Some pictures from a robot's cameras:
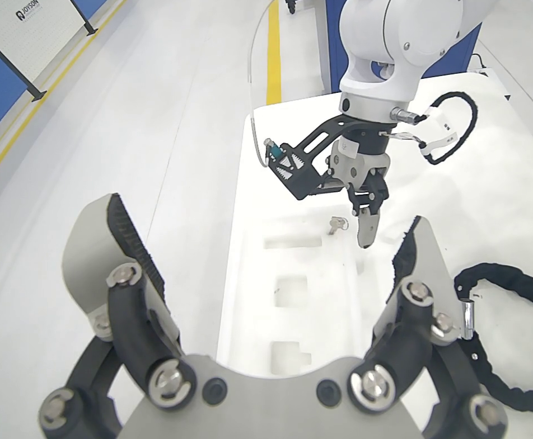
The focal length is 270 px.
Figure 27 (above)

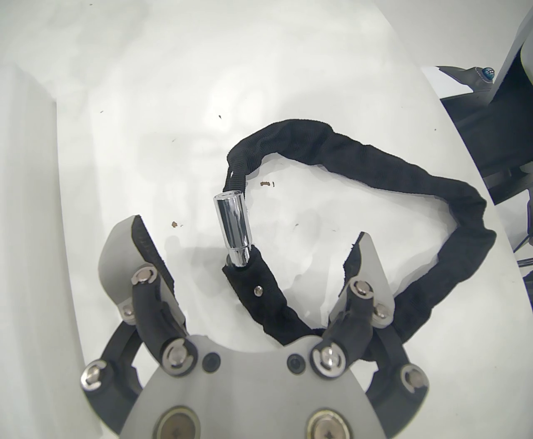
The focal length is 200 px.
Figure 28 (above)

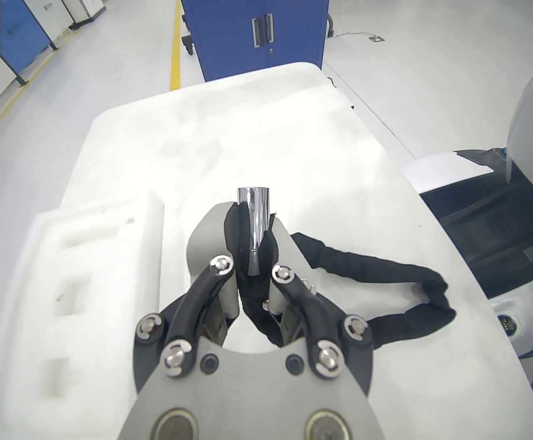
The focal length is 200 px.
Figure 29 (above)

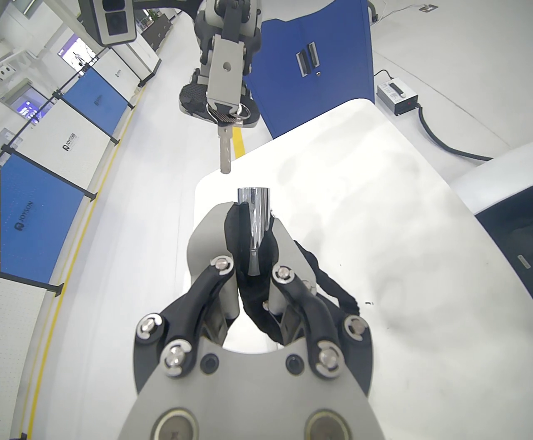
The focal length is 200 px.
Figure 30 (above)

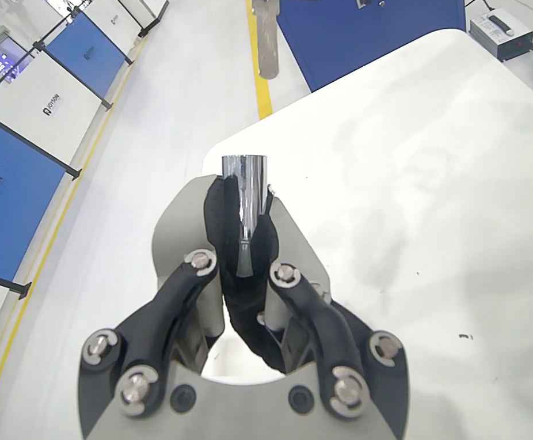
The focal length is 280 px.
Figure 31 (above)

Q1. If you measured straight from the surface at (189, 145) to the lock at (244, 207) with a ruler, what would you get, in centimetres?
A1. 205

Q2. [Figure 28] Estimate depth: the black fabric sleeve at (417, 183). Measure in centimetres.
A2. 16

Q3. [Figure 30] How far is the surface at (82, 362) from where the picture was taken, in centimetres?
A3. 147

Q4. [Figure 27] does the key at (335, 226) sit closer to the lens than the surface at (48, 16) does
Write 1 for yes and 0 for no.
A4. 1

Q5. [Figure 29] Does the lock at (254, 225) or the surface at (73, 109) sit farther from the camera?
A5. surface at (73, 109)

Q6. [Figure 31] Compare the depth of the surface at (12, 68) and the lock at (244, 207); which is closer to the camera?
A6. lock at (244, 207)

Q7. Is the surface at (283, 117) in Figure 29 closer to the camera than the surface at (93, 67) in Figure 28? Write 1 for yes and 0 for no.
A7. 0

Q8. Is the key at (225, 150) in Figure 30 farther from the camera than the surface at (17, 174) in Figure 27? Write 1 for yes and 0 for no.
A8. 0

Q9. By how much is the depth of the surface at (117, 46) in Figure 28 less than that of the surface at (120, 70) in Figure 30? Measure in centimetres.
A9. 395

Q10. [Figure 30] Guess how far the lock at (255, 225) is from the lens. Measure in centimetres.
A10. 12

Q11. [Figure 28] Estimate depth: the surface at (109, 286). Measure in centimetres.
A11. 8

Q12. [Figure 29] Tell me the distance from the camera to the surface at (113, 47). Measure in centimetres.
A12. 253

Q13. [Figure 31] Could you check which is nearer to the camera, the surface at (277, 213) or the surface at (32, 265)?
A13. surface at (277, 213)

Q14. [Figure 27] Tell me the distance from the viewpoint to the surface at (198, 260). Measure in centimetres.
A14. 121

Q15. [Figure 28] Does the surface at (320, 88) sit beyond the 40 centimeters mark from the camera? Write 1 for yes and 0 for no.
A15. 0

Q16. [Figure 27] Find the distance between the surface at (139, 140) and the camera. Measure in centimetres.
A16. 179

